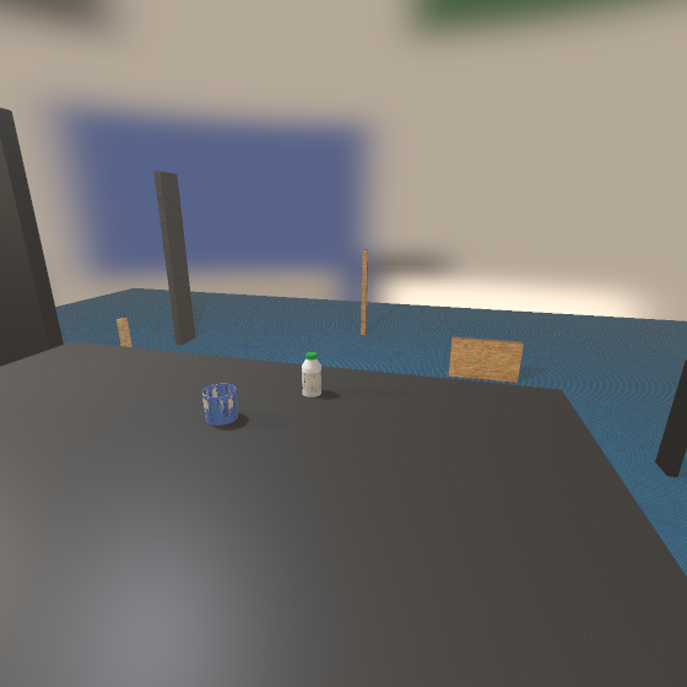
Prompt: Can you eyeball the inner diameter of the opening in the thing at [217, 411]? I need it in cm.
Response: 7.6

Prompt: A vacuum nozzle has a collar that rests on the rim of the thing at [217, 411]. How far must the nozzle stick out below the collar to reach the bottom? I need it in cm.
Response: 7.3

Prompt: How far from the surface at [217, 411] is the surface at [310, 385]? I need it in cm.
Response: 26.2

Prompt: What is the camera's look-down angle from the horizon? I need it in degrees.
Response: 18

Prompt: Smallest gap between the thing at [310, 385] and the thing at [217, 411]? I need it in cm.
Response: 19.2

